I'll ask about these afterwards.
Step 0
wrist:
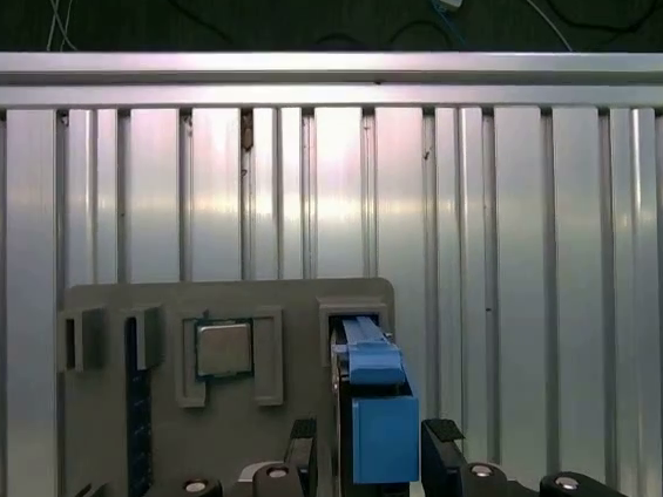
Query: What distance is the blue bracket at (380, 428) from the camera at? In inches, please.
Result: 5.6
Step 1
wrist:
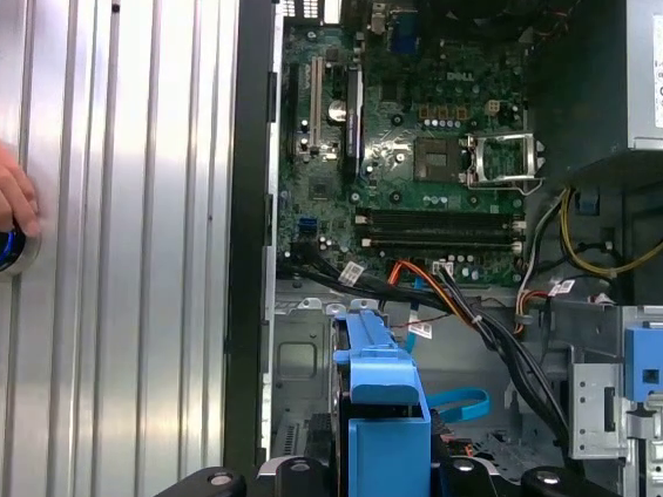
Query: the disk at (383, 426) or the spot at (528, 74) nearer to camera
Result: disk at (383, 426)
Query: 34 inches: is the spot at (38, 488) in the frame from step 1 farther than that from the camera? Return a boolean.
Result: False
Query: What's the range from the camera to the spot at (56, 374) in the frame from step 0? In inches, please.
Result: 11.8
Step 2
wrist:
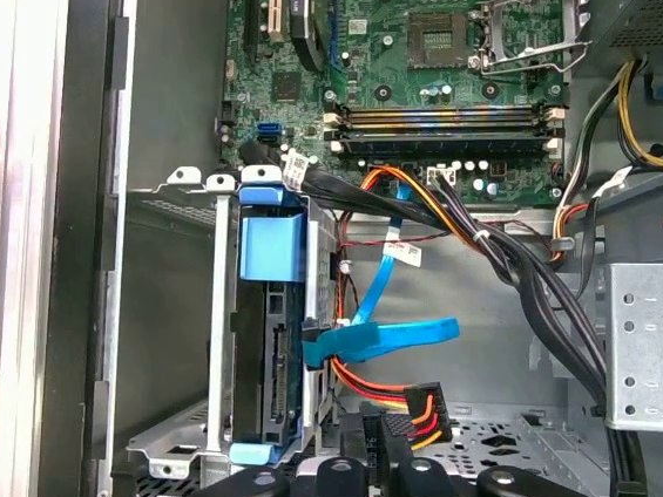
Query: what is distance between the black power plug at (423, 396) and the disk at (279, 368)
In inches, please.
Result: 2.4
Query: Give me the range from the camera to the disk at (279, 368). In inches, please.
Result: 7.6
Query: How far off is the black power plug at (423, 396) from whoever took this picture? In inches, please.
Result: 7.4
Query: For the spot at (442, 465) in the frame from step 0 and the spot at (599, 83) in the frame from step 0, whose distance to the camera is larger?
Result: spot at (599, 83) in the frame from step 0
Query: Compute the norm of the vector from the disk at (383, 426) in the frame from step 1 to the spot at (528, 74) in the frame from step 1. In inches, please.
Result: 17.3
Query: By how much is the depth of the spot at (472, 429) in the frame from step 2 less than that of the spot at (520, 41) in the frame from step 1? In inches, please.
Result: 5.6
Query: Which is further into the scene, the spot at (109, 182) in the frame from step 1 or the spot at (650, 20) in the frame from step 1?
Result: spot at (109, 182) in the frame from step 1
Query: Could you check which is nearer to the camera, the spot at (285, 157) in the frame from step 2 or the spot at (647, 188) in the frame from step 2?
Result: spot at (647, 188) in the frame from step 2
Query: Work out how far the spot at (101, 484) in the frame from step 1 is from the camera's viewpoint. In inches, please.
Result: 17.0
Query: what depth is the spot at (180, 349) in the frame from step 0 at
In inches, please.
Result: 11.2
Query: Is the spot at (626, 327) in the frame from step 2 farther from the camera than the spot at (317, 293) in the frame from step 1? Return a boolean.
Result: False
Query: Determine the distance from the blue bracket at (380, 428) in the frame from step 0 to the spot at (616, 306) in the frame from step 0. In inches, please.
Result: 9.5
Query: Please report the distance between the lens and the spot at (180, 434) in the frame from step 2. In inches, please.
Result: 8.6
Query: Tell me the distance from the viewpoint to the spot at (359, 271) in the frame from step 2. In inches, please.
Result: 13.4
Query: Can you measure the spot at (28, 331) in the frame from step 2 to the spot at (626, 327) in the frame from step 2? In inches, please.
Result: 16.4
